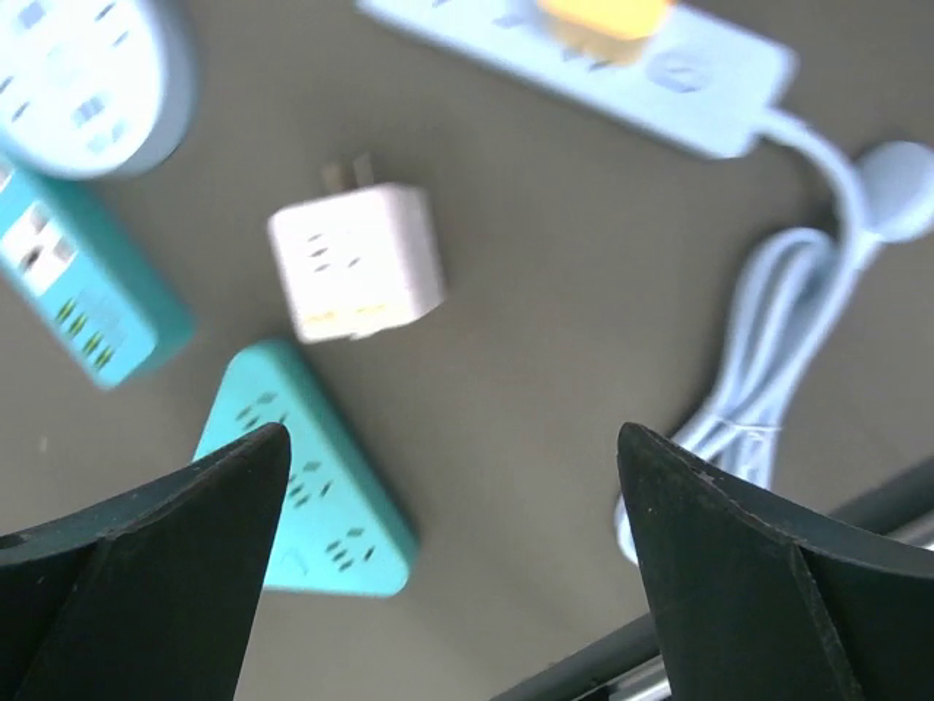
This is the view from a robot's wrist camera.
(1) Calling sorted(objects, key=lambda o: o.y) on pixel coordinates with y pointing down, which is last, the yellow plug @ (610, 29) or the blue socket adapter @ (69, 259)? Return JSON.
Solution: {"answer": "the blue socket adapter"}
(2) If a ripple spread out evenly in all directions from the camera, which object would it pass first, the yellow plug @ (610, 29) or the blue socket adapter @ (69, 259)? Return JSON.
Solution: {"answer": "the yellow plug"}
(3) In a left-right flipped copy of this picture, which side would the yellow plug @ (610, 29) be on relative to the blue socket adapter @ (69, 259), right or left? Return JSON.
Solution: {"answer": "left"}
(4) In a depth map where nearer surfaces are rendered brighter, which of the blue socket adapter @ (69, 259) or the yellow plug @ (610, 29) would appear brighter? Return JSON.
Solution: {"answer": "the yellow plug"}
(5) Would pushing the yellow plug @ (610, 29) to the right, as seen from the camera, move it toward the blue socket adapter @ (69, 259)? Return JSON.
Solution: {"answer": "no"}
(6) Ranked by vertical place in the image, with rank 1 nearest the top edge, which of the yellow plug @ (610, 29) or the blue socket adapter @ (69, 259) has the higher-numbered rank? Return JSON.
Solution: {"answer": "the blue socket adapter"}
